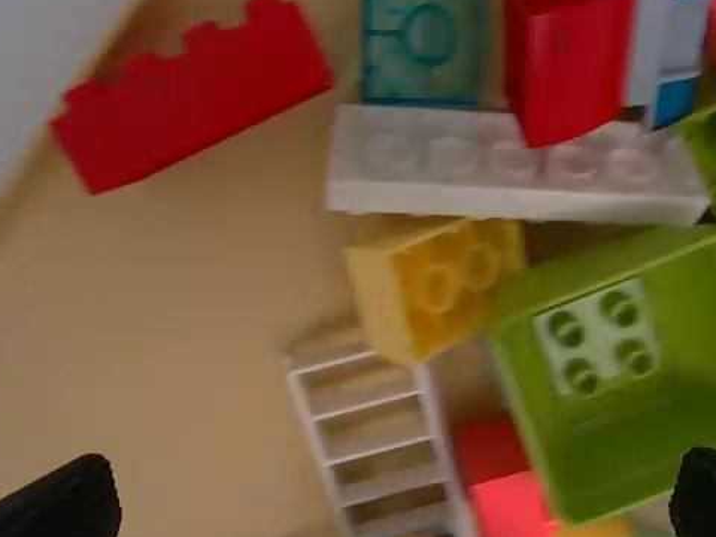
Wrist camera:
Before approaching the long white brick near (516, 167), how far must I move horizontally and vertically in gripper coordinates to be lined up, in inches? 1.2 in right and 1.3 in up
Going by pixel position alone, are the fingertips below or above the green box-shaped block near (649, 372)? below
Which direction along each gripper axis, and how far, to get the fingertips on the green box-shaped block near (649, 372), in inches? 2.9 in right, 1.0 in down and 2.7 in forward
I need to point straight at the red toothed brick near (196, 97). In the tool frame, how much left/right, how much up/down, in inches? 1.8 in left and 2.0 in up
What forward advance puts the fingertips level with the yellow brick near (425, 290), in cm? 6.4 cm
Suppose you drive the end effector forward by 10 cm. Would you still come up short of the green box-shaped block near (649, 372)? no
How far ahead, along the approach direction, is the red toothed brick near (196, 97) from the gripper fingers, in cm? 6.9 cm
